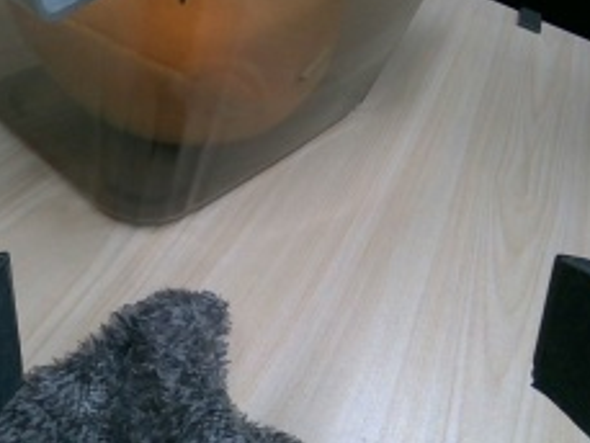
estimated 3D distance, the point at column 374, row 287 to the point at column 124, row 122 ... 124 mm
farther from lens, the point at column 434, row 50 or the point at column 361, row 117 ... the point at column 434, row 50
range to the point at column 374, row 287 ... 243 mm
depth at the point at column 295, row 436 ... 183 mm
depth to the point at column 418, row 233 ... 277 mm
